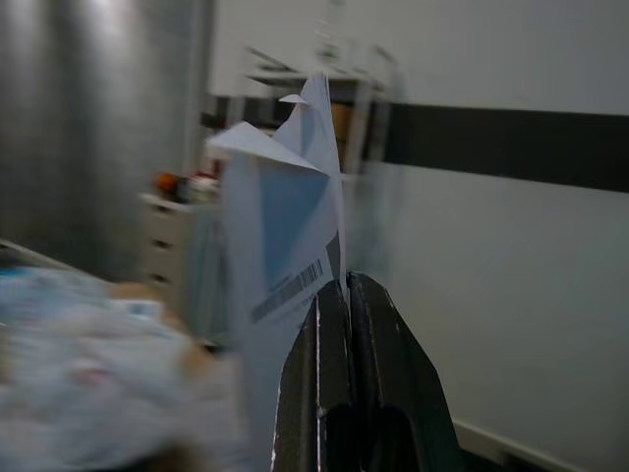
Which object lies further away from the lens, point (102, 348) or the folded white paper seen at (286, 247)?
Given point (102, 348) and the folded white paper seen at (286, 247), the farther one from the lens is point (102, 348).
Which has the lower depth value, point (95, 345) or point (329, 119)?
Of point (95, 345) and point (329, 119), the lower depth value goes to point (329, 119).
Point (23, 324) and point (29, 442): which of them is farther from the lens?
When point (23, 324) and point (29, 442) are compared by camera distance, the farther is point (23, 324).
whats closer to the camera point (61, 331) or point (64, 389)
Point (61, 331) and point (64, 389) differ in depth, and the closer of them is point (64, 389).
